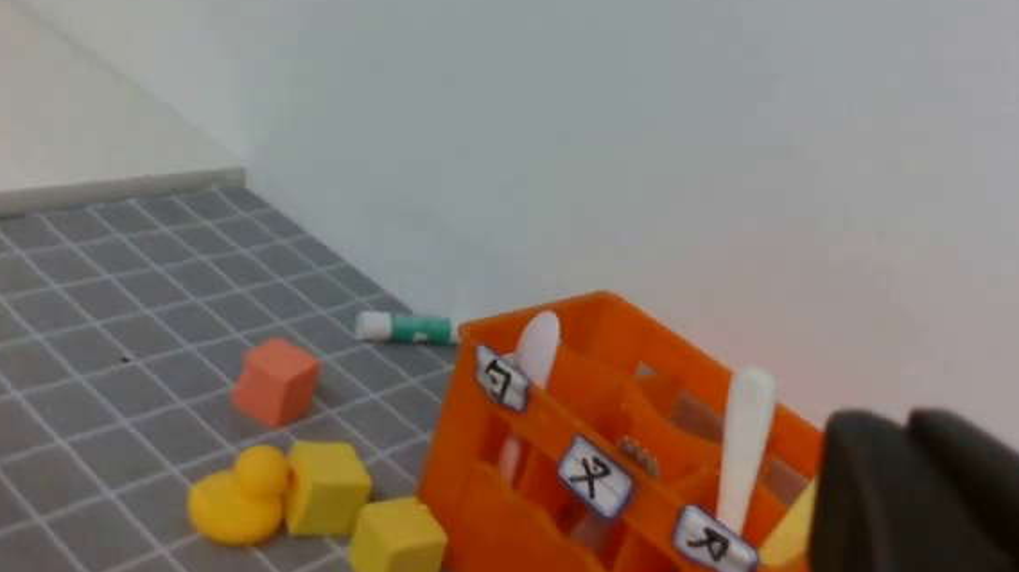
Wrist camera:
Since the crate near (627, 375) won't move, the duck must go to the right in the image to meet it.
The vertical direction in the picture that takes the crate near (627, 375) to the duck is down.
